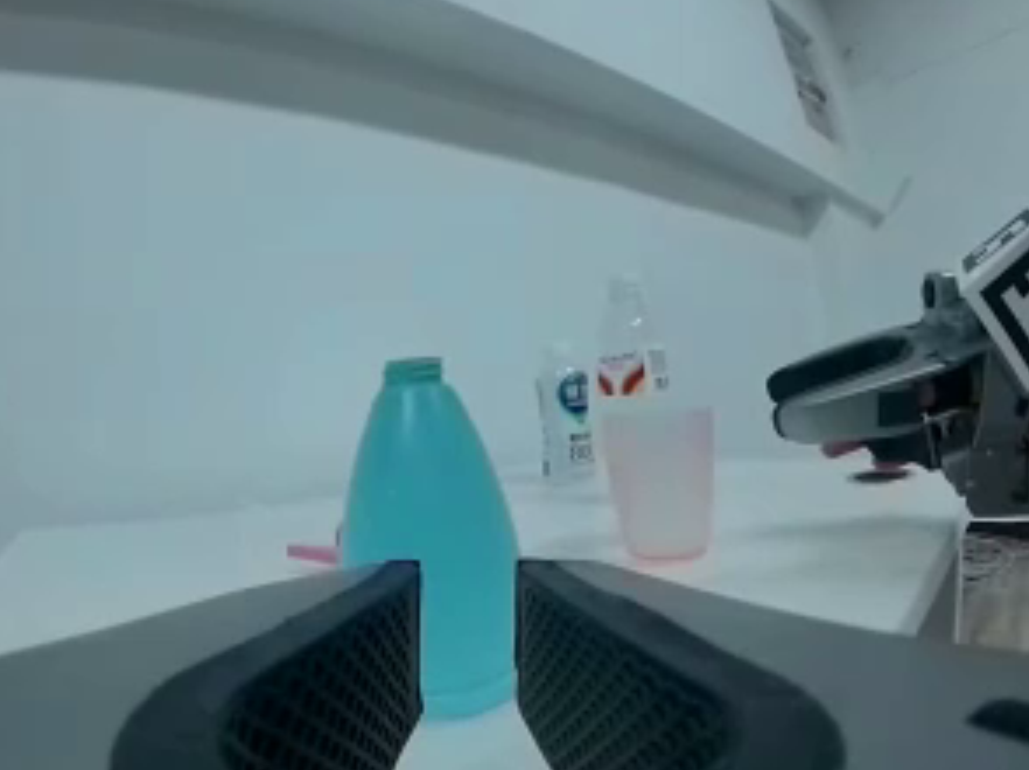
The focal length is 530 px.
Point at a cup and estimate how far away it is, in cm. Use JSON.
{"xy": [659, 453], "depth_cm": 32.0}
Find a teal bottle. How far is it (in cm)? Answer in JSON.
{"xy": [425, 498], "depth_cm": 19.4}
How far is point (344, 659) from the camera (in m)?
0.09
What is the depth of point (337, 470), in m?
0.69
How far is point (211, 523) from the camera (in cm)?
51.1
